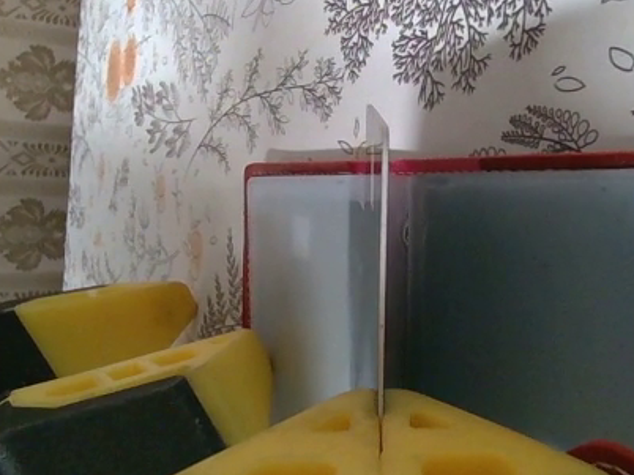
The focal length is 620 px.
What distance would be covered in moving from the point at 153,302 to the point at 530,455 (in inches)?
7.86

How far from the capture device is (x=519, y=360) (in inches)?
3.90

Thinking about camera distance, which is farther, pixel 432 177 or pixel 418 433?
pixel 432 177

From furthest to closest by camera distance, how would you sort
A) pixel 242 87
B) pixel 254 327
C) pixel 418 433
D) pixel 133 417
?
pixel 242 87, pixel 254 327, pixel 133 417, pixel 418 433

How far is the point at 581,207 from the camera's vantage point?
0.088 m

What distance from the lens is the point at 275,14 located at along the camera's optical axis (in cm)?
19.6

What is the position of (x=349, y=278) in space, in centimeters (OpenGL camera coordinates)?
(0.7, -0.8, -13.1)

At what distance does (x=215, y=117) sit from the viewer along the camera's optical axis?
0.243 metres

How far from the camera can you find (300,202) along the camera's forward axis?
14.5cm

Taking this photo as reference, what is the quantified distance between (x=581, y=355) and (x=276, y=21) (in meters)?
0.147

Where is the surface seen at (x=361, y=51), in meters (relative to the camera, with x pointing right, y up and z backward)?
(0.011, 0.047, -0.153)

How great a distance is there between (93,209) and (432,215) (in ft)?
1.222

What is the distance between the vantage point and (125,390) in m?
0.137

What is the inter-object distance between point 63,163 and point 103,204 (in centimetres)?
21.6

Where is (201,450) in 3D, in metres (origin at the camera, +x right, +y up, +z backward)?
(-0.025, -0.046, -0.141)

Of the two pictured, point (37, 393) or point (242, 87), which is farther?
point (242, 87)

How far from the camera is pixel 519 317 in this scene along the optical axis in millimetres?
99

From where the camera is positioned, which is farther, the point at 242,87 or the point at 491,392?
the point at 242,87

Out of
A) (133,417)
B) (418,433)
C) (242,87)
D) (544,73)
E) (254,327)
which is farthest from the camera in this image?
(242,87)

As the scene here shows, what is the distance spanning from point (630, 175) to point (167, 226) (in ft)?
0.792

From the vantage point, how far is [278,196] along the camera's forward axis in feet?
0.502

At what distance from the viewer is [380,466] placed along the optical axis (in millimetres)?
70

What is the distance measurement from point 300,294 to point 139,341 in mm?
122
